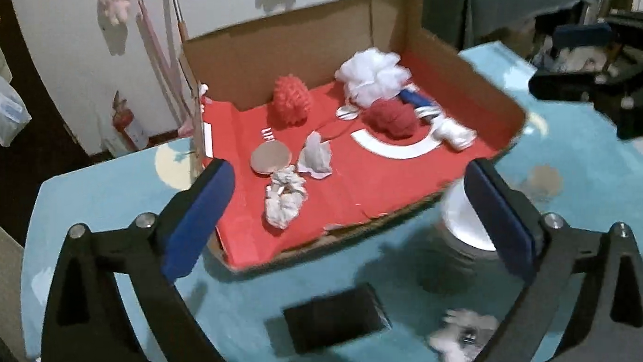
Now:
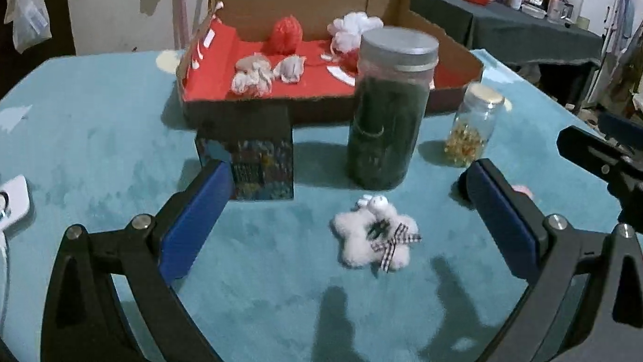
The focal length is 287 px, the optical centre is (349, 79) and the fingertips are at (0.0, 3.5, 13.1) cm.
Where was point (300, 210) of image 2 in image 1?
[397, 340]
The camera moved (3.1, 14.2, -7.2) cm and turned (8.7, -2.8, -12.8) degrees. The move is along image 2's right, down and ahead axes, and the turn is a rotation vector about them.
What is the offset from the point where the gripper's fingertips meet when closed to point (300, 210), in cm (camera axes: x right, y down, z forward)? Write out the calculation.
Same point in image 1: (397, 340)
Lens distortion: too large to triangulate
Depth by eye: about 19.7 cm
Right of the camera: about -3.6 cm
Down from the camera: about 9.9 cm
Offset = (right, down, depth) - fingertips = (-3.6, 9.9, 19.7) - (0.0, 3.5, 13.1) = (-3.6, 6.4, 6.6) cm
Between the fingers? no
